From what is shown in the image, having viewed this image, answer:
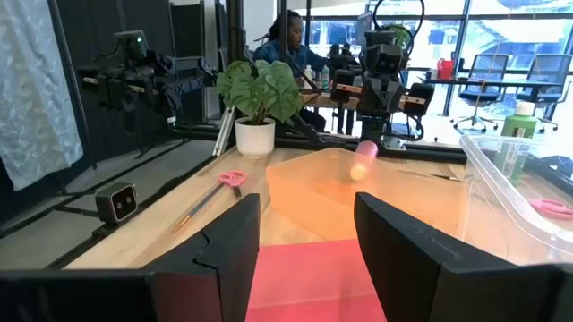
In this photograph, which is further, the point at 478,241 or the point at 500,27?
the point at 500,27

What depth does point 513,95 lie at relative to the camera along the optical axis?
407.4cm

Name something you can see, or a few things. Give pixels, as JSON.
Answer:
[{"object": "person", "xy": [286, 37]}]

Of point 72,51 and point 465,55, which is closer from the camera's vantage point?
point 72,51

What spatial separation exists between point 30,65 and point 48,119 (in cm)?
40.1

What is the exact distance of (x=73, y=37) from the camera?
95.87 inches

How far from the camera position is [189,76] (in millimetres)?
862

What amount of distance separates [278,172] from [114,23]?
119.80 inches

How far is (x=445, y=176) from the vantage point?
621 mm

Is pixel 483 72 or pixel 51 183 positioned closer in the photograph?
pixel 51 183

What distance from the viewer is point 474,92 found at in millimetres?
4222

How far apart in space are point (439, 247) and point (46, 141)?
2.882 metres

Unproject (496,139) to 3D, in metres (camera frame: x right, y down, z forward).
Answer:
(0.264, -0.024, 0.362)

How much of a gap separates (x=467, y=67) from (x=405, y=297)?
5.011 meters

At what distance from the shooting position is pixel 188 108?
0.890m

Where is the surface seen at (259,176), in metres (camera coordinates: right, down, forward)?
(-0.054, 0.036, 0.607)

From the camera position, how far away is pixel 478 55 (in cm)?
407.6

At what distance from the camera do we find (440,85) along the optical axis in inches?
169.14
